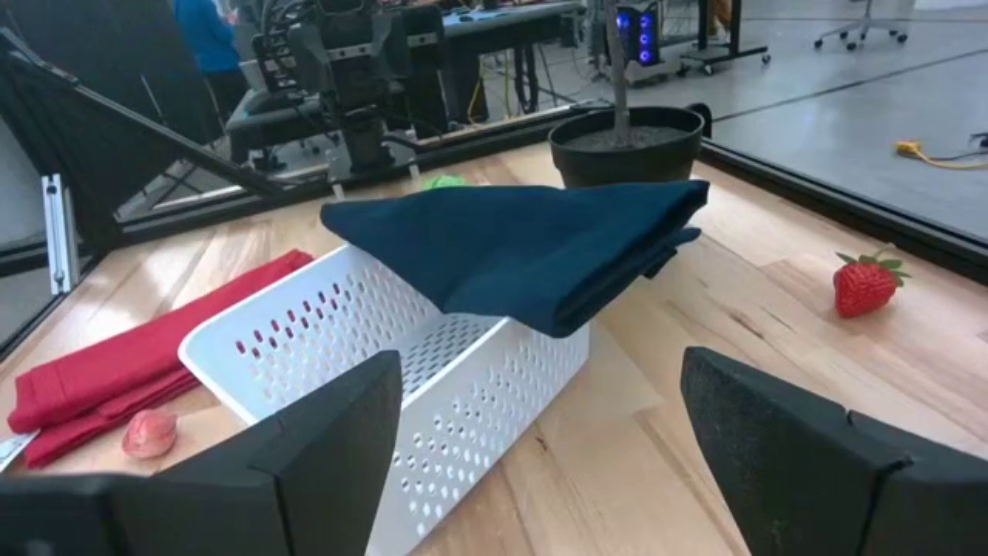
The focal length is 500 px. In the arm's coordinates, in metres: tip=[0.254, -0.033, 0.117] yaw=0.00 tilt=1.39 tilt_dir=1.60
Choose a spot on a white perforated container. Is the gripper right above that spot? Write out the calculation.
White perforated container: pixel (488, 369)
Spot straight below the gripper: below the image
Error right in the image: about -0.023 m
Error up in the image: about 0.087 m
Image right, in the arm's axes = (cos(yaw), sin(yaw)) = (cos(0.00), sin(0.00)) = (1.000, 0.000)
Image up, in the arm's axes = (-sin(yaw), cos(yaw)) = (0.000, 1.000)
Move = error right * image right + error up * image up = -0.023 * (1.000, 0.000) + 0.087 * (0.000, 1.000) = (-0.023, 0.087) m
Target = tip + move = (0.254, -0.033) + (-0.023, 0.087) = (0.231, 0.054) m
Length of the move = sqrt((-0.023)^2 + 0.087^2) = 0.090 m
Lined up (within 0.02 m)? 0.090 >= 0.02, so no
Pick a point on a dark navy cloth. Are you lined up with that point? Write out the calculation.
Dark navy cloth: pixel (527, 254)
Spot straight below the gripper: below the image
Error right in the image: about 0.000 m
Error up in the image: about 0.152 m
Image right, in the arm's axes = (cos(yaw), sin(yaw)) = (cos(0.00), sin(0.00)) = (1.000, 0.000)
Image up, in the arm's axes = (-sin(yaw), cos(yaw)) = (0.000, 1.000)
Move = error right * image right + error up * image up = 0.000 * (1.000, 0.000) + 0.152 * (0.000, 1.000) = (0.000, 0.152) m
Target = tip + move = (0.254, -0.033) + (0.000, 0.152) = (0.254, 0.119) m
Length of the move = sqrt(0.000^2 + 0.152^2) = 0.152 m
Lined up (within 0.02 m)? 0.152 >= 0.02, so no
